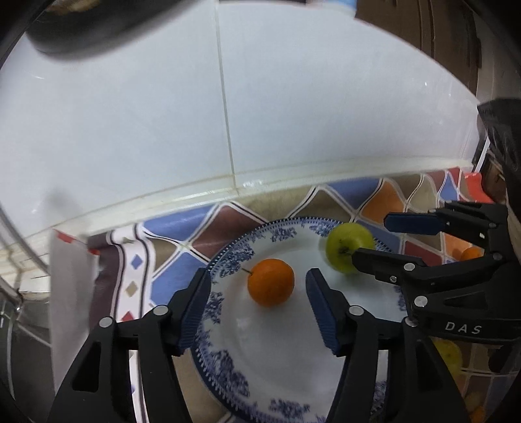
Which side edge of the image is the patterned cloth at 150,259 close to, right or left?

left

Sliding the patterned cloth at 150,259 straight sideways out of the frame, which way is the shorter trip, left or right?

left

